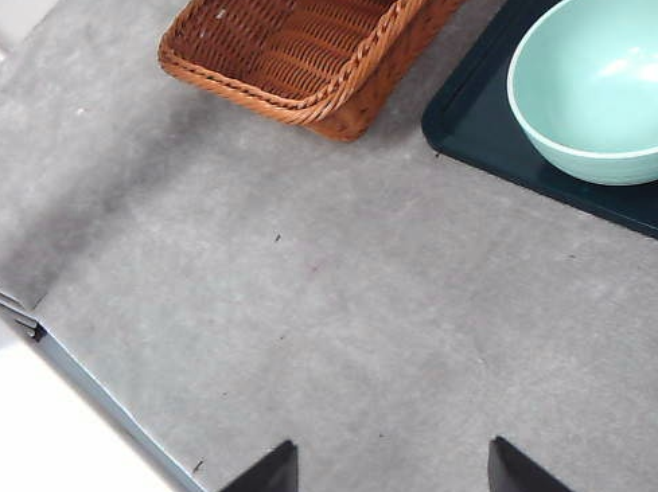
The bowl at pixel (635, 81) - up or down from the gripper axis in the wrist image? up
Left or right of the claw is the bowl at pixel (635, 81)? right
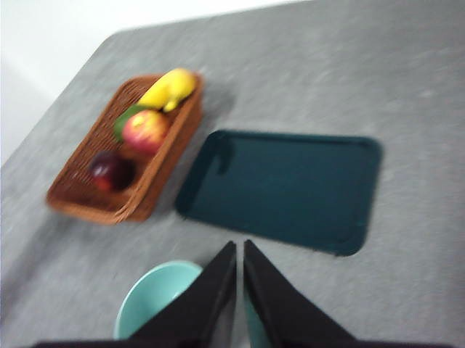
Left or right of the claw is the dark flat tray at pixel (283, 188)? right
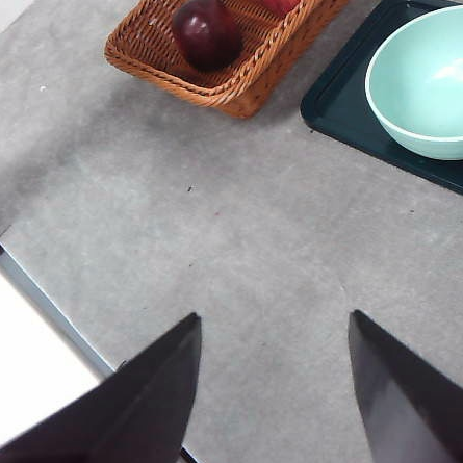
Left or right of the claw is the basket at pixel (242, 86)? left
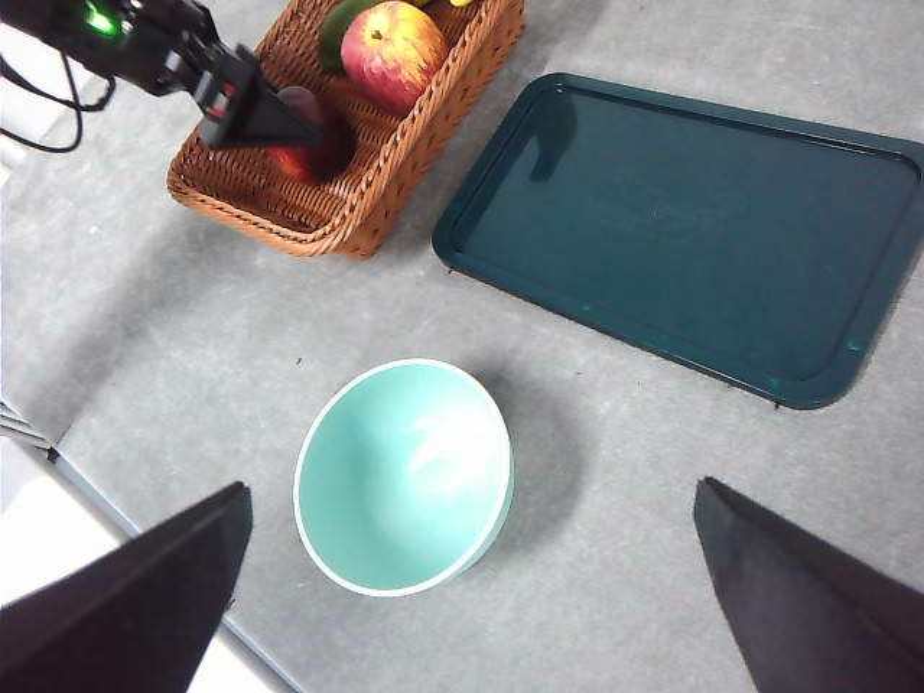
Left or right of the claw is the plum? left
